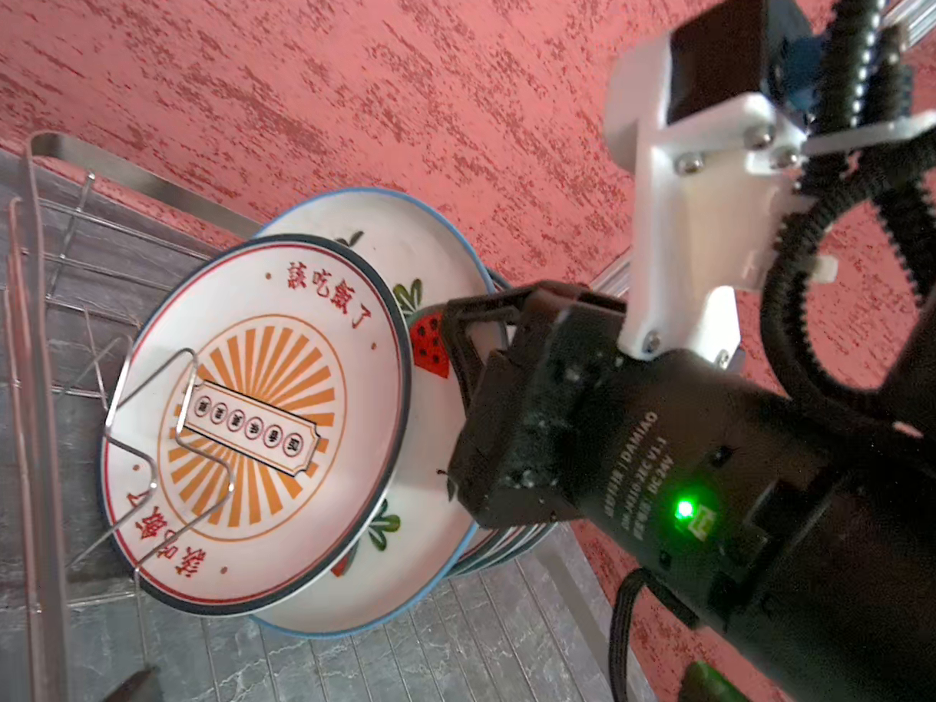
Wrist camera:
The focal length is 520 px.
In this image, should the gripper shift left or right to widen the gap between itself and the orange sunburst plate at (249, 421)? Right
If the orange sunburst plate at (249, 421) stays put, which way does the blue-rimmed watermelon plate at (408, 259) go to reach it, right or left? Left
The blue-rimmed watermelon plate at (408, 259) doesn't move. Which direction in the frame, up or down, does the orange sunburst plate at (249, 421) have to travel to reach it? Up
